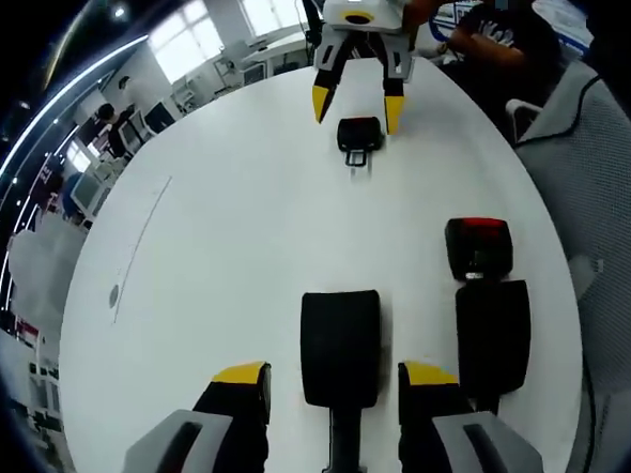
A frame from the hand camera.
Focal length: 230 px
camera-to-surface at (318, 295) distance: 142 millimeters
estimated depth of the surface at (360, 255): 183 millimeters
lens-to-surface at (177, 359) distance: 177 millimeters
the surface at (279, 159) camera depth: 288 millimeters
